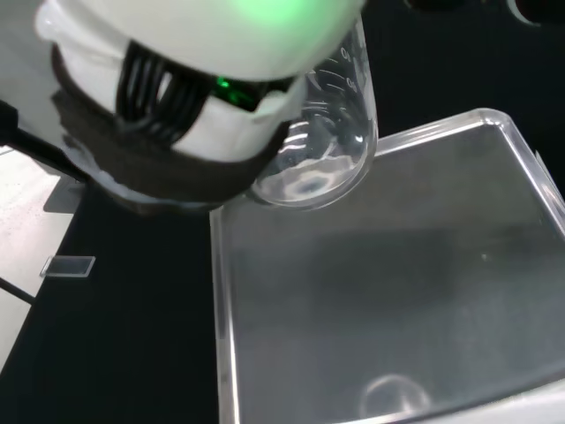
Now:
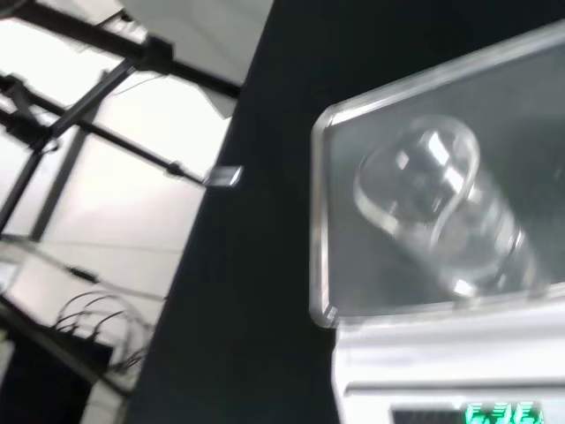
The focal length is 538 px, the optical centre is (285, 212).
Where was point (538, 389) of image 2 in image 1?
out of view
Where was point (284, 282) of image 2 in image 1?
[153, 401]
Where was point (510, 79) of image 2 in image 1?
[413, 173]
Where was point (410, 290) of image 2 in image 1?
[339, 397]
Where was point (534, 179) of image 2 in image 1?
[456, 270]
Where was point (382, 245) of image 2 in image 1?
[299, 344]
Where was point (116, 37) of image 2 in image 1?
out of view
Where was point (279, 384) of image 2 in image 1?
out of view
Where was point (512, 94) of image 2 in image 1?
[417, 187]
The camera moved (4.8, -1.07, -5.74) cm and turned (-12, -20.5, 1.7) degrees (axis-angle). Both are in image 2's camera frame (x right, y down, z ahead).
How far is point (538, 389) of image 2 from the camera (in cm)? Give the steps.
Same point in image 1: out of view, so can't triangulate
Depth by eye ≈ 26.0 cm
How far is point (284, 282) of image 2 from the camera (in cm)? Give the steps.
Same point in image 1: (153, 401)
Lens distortion: small
With the camera's turn undone = (153, 401) rotated by (12, 20.5, -1.7) degrees = (354, 279)
Parallax in x = 354 − 284 = 70 px
Pixels from centre = 354 − 285 = 69 px
Depth = (focal length × move right − pixels from centre × move ahead) ÷ parallax = (538 × 4.8 − 69 × (-5.74)) ÷ 70 = (2582.4 − (-396.06)) ÷ 70 = 2978.46 ÷ 70 = 42.5 cm
